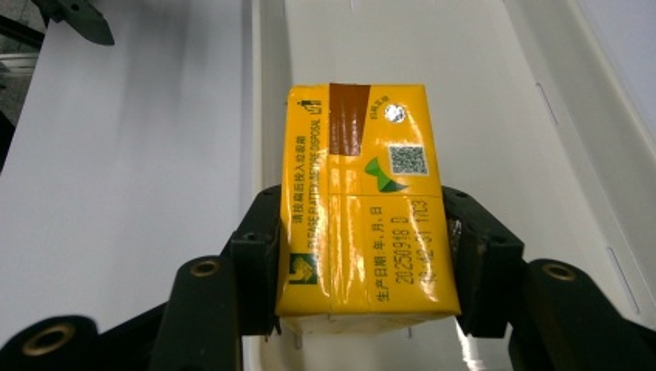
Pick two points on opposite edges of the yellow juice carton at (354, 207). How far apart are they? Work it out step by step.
Actual size ≈ 3.9 cm
Edge pixels: (283, 209), (443, 205)
Apparent size = sqrt((443 - 283)^2 + (209 - 205)^2) = 160 px
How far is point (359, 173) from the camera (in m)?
0.084
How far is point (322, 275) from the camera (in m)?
0.074
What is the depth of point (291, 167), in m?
0.085
